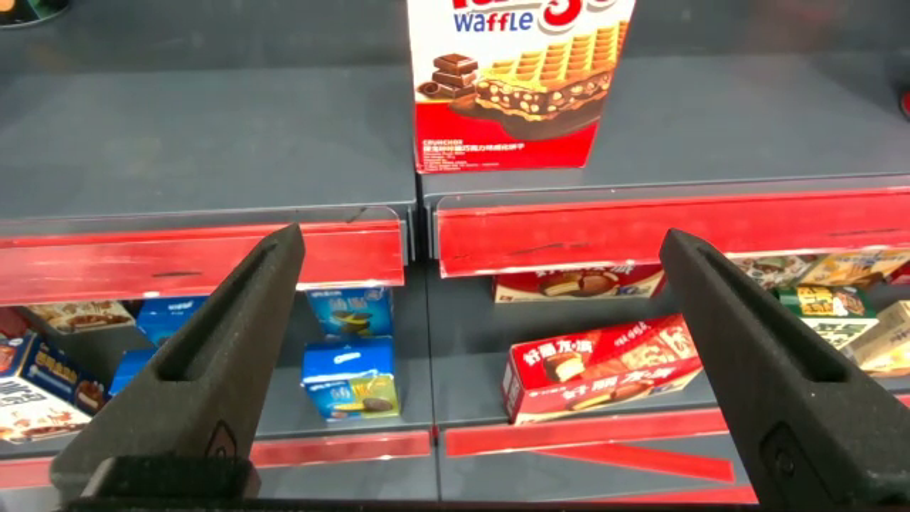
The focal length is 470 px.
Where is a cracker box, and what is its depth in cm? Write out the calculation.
Position in the image: (514, 57)
Edge pixels: (414, 86), (609, 86)
Apparent size = 609 - 414 = 195 px
Real size: about 9.4 cm
Distance from the camera = focal length * real size / apparent size = 470 * 9.4 / 195 = 22.7 cm
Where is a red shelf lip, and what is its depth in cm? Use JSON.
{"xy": [498, 239], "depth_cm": 25.6}
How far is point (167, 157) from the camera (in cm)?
27.3
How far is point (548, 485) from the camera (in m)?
0.572
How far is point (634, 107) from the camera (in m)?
0.298
